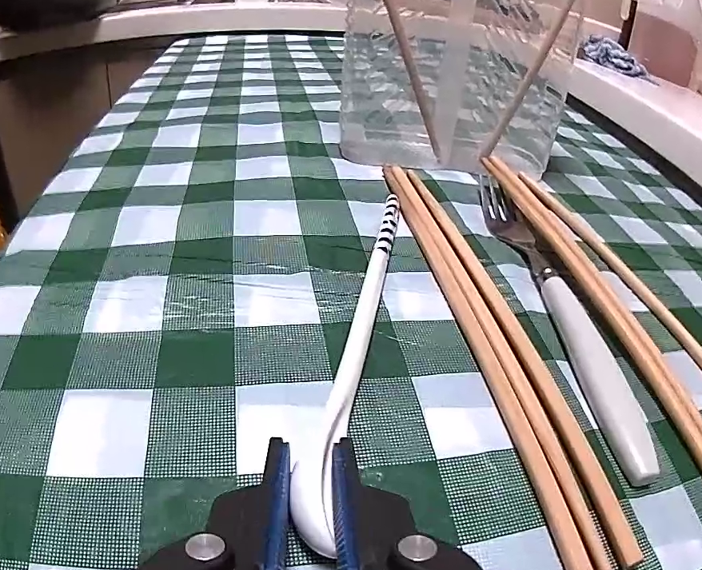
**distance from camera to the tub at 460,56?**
26.3 cm

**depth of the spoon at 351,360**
15.8 cm

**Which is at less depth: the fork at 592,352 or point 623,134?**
the fork at 592,352

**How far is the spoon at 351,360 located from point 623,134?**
43.5 cm

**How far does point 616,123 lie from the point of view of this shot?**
44.2 cm

